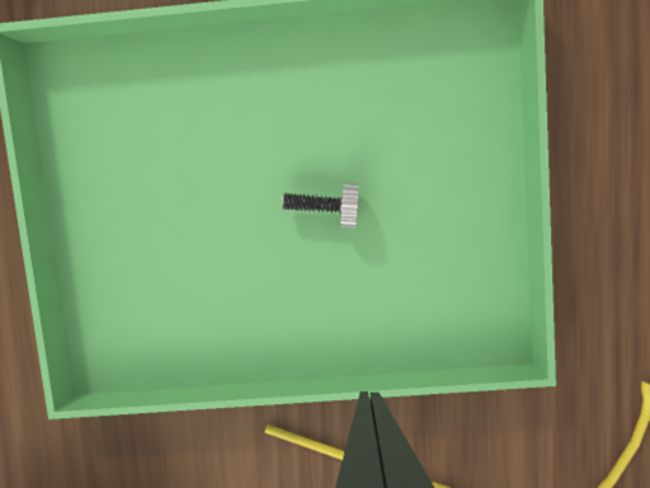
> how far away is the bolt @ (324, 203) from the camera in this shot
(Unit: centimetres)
22.6 cm.
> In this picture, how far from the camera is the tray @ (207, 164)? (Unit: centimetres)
23.8 cm.
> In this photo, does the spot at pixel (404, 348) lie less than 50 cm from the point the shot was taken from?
Yes.
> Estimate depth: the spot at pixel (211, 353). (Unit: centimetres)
24.9 cm.
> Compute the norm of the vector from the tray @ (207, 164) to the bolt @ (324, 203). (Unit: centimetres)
5.6 cm.
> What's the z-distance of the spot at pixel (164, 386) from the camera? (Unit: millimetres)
252 mm.
